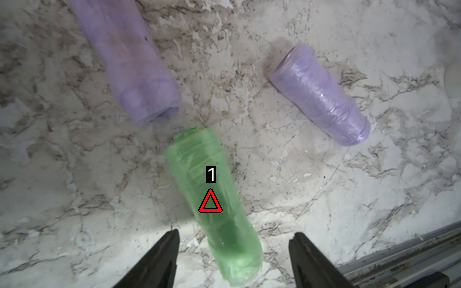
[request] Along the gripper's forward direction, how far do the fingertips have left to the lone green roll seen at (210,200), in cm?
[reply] The lone green roll seen at (210,200) lies ahead of the gripper tips, along the gripper axis, by 2.3 centimetres.
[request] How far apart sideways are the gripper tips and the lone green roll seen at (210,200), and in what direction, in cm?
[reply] The TCP must translate sideways to align with the lone green roll seen at (210,200), by 1.6 centimetres to the left.
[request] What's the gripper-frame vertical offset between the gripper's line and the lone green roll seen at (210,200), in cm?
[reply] Seen from the wrist camera, the lone green roll seen at (210,200) sits off the gripper axis vertically, at 0.6 centimetres up.
